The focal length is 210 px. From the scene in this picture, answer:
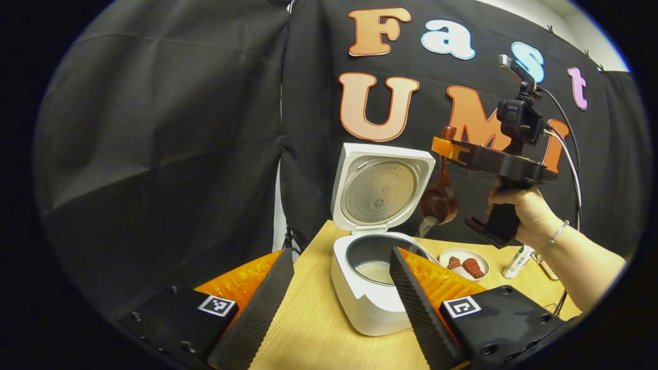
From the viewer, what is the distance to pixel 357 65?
716mm

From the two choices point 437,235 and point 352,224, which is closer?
point 352,224

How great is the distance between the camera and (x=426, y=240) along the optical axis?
75.1 centimetres

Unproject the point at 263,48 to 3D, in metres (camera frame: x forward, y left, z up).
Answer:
(0.632, 0.281, 0.613)

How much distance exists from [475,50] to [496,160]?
2.520 feet

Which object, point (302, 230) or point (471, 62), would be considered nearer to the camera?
point (471, 62)

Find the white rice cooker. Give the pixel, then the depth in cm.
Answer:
[367, 302], 28.8 cm

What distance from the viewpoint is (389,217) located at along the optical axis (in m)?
0.53

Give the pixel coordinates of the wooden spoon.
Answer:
(440,198)

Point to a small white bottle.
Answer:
[518, 261]

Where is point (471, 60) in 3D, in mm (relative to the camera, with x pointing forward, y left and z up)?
(528, -562, 552)

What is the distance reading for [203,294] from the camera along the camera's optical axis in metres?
0.07

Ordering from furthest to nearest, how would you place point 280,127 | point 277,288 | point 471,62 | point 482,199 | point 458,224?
point 280,127, point 458,224, point 482,199, point 471,62, point 277,288

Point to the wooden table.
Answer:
[315, 334]

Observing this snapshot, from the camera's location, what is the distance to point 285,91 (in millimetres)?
847

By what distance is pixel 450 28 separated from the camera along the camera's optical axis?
0.50m

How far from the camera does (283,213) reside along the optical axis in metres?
1.15

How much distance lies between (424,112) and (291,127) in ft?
1.92

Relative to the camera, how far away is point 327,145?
36.33 inches

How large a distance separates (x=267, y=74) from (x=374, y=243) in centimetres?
80.9

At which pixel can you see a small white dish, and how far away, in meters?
[455,252], 0.631 meters

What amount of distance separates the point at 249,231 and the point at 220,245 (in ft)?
0.61
